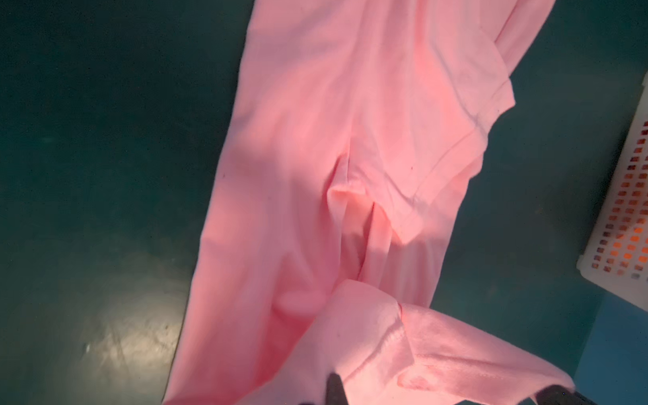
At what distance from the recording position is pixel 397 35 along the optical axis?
18.8cm

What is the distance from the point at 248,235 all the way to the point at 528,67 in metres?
0.302

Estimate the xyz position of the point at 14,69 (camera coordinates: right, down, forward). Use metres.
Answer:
(-0.138, -0.056, 0.122)

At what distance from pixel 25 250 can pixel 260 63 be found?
0.152 meters

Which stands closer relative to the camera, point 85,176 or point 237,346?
point 85,176

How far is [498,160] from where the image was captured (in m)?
0.275

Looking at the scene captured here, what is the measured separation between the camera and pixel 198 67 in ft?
0.496

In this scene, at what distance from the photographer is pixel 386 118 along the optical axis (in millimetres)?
198

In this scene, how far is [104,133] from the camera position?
13.8cm

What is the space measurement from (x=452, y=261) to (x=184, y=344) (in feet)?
0.807

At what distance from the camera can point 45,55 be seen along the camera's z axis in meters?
0.125

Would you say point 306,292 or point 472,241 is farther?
point 472,241

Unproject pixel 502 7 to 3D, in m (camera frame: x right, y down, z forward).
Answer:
(0.145, -0.147, 0.226)

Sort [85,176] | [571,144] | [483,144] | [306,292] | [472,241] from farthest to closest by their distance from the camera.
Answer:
[571,144] → [472,241] → [483,144] → [306,292] → [85,176]

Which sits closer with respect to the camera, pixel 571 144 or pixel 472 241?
pixel 472 241

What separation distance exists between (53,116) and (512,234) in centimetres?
39.6

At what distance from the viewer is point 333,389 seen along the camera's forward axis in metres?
0.080

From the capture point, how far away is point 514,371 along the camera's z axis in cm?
15.3

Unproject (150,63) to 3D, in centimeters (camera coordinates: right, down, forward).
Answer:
(-9.0, -6.7, 14.2)

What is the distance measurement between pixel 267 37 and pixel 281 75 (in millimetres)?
20

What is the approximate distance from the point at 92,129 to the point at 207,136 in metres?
0.053

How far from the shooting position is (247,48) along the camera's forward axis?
15.7 cm

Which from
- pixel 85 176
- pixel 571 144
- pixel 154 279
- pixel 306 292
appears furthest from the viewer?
pixel 571 144
